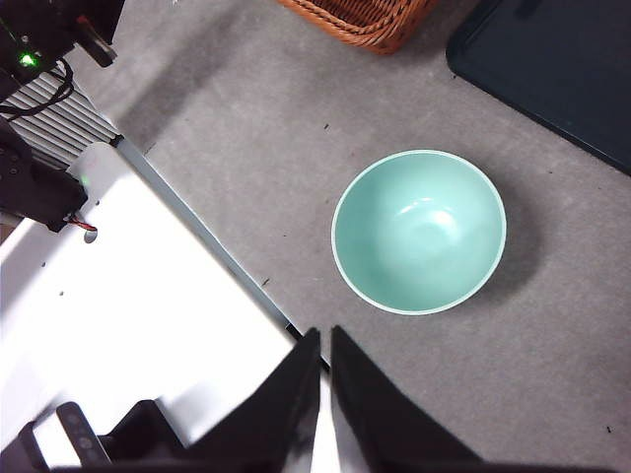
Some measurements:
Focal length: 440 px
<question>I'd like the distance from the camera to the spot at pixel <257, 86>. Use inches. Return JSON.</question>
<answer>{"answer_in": 18.4}</answer>
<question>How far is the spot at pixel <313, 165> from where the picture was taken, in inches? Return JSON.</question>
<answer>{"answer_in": 16.4}</answer>
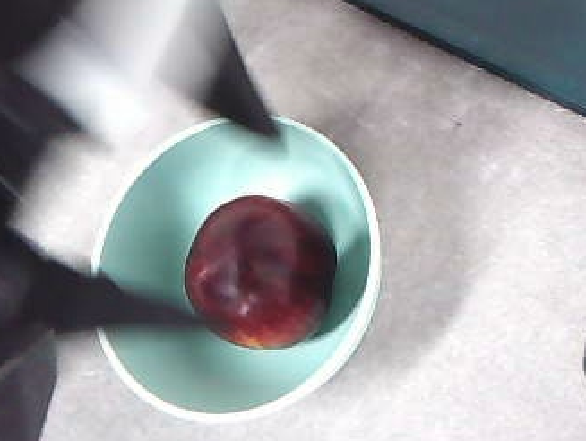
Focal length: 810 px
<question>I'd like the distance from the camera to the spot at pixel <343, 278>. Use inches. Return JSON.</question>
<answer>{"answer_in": 13.5}</answer>
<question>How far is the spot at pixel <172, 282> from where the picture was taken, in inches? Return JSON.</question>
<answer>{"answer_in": 14.3}</answer>
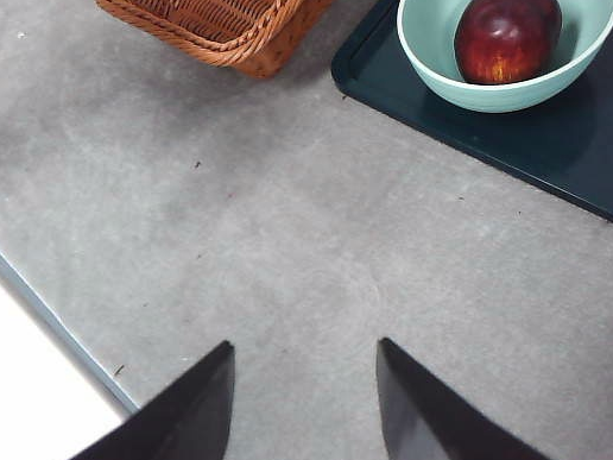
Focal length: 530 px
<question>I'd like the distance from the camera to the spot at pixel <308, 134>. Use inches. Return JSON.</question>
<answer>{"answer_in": 15.3}</answer>
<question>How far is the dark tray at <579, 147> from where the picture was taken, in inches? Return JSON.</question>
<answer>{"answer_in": 12.5}</answer>
